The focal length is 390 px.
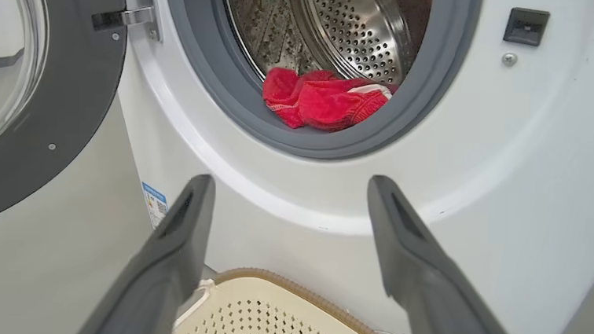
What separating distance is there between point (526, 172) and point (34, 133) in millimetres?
460

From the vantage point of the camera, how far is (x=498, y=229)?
305mm

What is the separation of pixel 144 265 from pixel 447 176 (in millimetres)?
293

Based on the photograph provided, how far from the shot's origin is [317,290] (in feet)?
1.59

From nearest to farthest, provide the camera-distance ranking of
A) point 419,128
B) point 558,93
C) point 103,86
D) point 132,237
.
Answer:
point 558,93, point 419,128, point 103,86, point 132,237

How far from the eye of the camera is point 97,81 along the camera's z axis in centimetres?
42.7

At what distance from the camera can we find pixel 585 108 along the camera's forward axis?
0.758ft

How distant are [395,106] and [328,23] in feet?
1.49

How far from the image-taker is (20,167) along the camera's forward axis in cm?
40.5

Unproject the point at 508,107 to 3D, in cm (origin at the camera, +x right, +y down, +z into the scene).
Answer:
(14.8, -4.2, 27.2)

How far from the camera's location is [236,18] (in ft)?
1.59

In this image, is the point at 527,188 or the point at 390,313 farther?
the point at 390,313

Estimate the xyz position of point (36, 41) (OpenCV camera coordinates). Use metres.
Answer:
(-0.260, -0.124, 0.357)

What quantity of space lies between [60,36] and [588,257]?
49.4 cm

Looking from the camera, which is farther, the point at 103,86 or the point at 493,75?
the point at 103,86

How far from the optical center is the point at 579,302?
29.5 centimetres

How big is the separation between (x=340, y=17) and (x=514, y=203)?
0.52 metres

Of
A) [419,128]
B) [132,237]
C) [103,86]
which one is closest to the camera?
[419,128]

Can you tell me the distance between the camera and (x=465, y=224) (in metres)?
0.32

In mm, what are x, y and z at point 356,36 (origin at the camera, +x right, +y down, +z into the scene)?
(109, -241, 697)

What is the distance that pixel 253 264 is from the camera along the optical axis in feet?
1.83

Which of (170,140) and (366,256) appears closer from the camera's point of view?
(366,256)

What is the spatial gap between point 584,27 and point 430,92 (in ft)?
0.34
